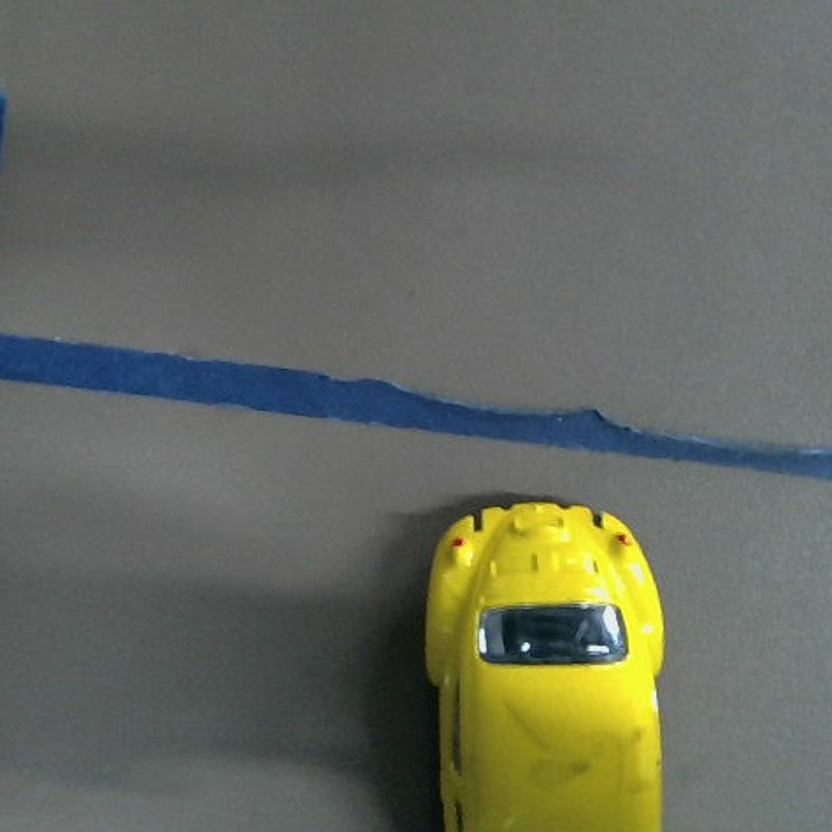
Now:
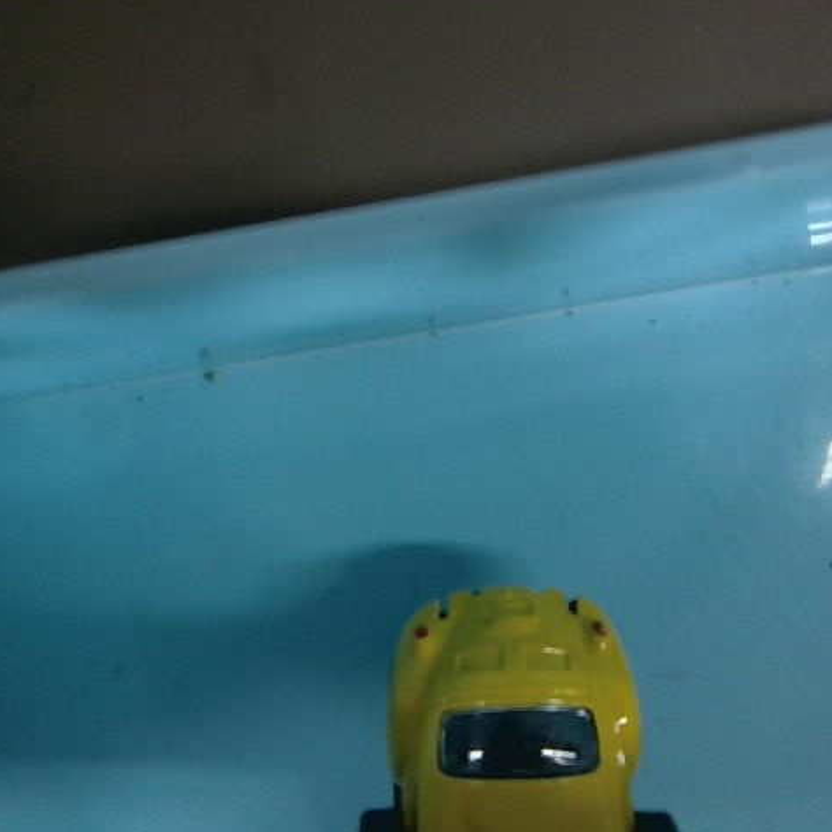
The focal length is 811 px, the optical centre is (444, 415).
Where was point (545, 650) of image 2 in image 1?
moved
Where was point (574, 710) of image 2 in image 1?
moved
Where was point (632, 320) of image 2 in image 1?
out of view
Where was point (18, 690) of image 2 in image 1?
out of view
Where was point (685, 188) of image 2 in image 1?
out of view
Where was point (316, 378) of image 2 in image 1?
out of view
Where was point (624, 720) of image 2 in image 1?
moved
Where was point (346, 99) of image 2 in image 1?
out of view
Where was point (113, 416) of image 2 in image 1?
out of view
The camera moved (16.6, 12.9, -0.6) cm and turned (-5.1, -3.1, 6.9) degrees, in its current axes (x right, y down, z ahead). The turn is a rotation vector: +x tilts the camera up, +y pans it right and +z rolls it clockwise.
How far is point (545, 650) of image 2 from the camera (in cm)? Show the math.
Match in image 1: it moved, so can't triangulate
Depth by eye ≈ 13.2 cm
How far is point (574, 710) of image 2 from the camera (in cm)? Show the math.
Match in image 1: it moved, so can't triangulate
Depth by eye ≈ 12.2 cm
